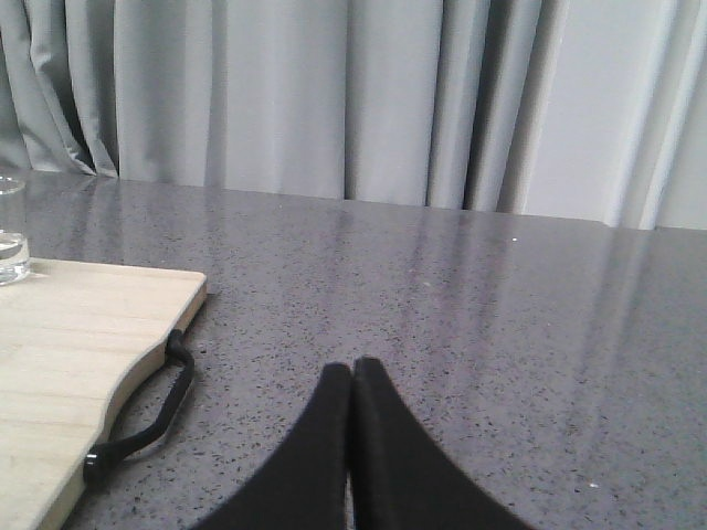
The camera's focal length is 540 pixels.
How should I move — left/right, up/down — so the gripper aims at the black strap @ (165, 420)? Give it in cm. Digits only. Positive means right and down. -8.7, 8.8
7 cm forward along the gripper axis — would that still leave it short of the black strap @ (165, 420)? Yep.
